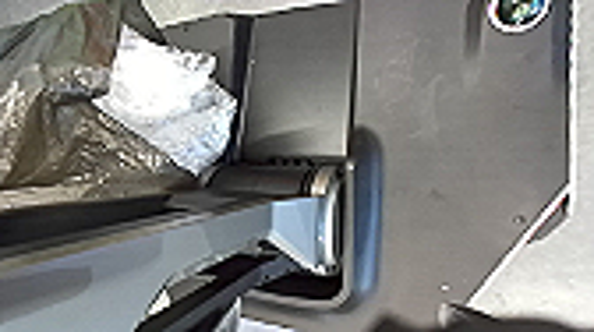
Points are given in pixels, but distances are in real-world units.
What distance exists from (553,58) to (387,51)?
6.62 inches

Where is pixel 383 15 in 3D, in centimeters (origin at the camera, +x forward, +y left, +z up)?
(39.7, -10.9, 18.8)

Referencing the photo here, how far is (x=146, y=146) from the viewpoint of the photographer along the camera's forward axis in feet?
1.006

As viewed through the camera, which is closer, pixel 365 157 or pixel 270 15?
pixel 365 157

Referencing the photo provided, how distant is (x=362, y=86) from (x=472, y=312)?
0.336 metres

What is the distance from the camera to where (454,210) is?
0.352 m

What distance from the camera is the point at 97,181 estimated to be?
281mm

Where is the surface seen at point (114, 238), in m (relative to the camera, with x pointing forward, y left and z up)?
(0.148, 0.084, -0.034)

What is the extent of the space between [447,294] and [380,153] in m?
0.172

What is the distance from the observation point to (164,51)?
13.02 inches

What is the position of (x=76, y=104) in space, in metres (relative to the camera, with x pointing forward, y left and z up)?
(0.268, 0.185, 0.052)

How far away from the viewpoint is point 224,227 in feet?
0.663

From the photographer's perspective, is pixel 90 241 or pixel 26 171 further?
pixel 26 171

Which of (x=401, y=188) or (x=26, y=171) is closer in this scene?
(x=26, y=171)

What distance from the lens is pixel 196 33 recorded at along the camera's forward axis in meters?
0.525

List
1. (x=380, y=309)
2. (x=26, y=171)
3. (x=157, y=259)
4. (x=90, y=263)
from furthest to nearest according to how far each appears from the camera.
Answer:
(x=380, y=309) > (x=26, y=171) > (x=157, y=259) > (x=90, y=263)

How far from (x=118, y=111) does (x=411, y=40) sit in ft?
1.117

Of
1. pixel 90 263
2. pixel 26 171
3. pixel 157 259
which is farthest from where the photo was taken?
pixel 26 171

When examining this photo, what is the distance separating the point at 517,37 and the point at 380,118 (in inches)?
6.44

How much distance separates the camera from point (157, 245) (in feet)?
0.529

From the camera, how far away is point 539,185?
32.6 cm

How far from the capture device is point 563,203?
1.072 ft

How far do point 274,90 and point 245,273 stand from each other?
315mm
